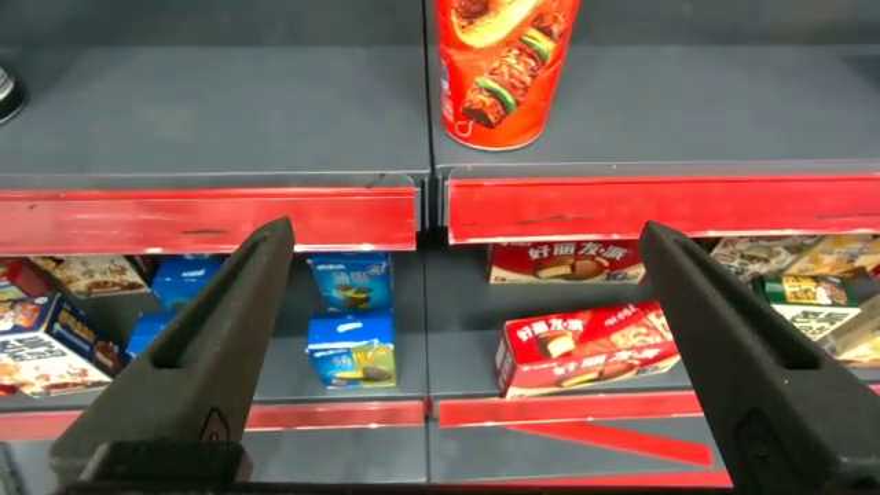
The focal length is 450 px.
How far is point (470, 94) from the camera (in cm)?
24.3
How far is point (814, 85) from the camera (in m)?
0.310
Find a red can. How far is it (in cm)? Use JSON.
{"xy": [502, 69], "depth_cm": 22.9}
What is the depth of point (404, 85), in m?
0.309
